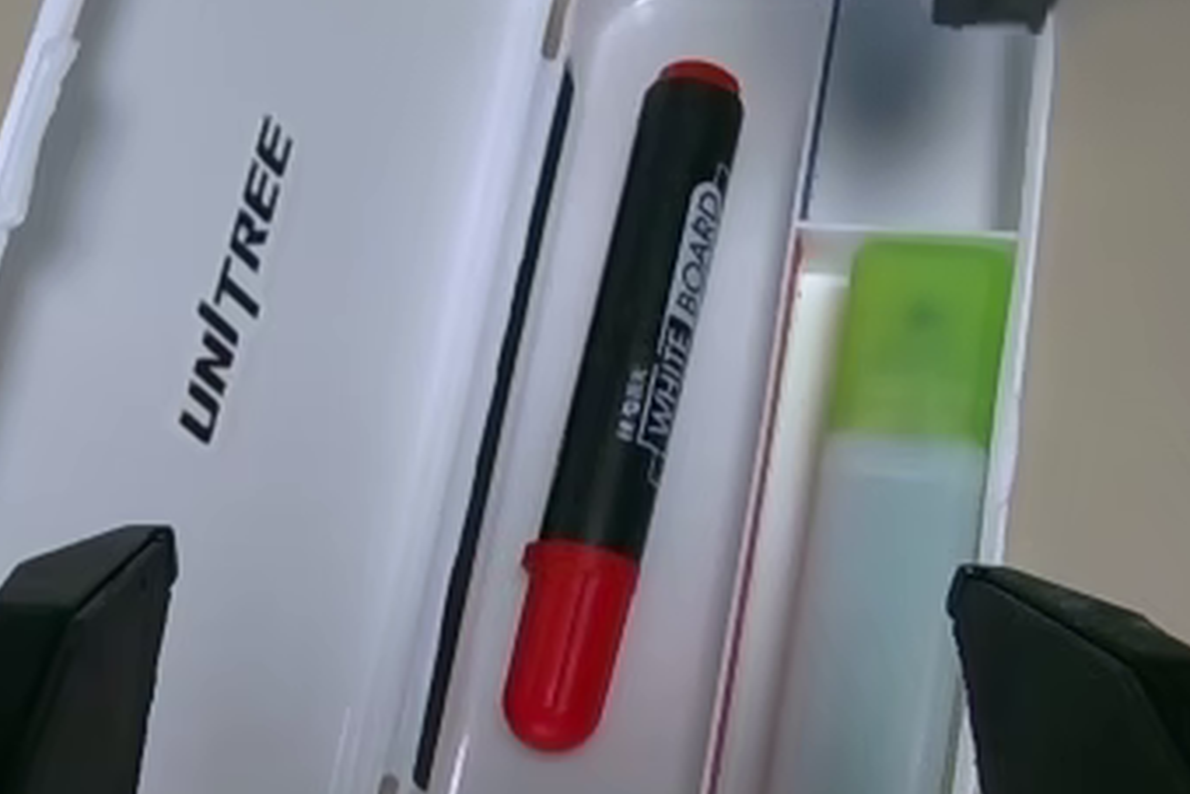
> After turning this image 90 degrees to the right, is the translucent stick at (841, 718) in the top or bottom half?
bottom
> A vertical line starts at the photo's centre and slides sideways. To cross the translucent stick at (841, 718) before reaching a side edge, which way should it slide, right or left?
right
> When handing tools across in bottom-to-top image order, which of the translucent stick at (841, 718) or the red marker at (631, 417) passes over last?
the red marker
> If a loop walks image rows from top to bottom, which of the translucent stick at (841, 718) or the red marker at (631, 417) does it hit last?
the translucent stick
